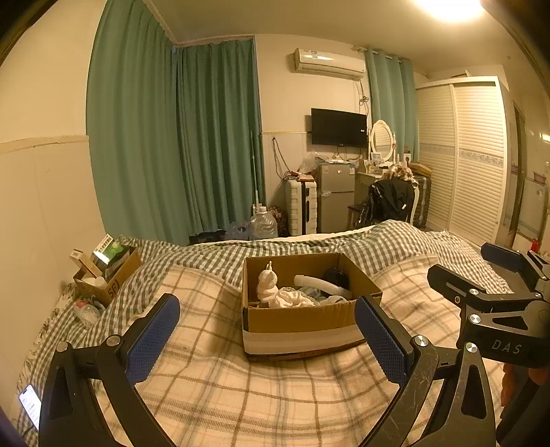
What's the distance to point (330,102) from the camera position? 6.8 feet or so.
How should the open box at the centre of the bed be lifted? Keep it upright and support its base.
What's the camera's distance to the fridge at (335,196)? 6.9 feet, roughly.
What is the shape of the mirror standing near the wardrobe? Oval
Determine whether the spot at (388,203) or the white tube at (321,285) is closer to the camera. The white tube is the nearer one.
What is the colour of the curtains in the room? The curtains are green.
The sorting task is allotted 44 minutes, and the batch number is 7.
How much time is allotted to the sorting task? 44 minutes
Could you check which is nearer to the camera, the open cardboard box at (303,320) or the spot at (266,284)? The open cardboard box, I think.
